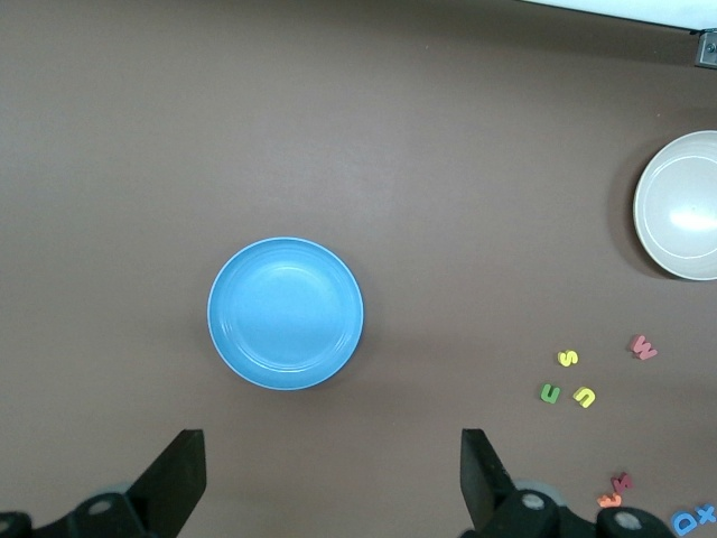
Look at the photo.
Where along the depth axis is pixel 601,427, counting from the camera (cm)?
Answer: About 61.1 cm
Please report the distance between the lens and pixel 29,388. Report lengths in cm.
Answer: About 56.9 cm
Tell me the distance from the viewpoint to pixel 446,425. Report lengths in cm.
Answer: About 59.9 cm
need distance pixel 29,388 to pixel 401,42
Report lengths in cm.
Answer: About 66.7 cm
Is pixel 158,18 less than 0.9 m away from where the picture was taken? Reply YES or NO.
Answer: YES
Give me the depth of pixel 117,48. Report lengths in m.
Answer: About 0.543 m
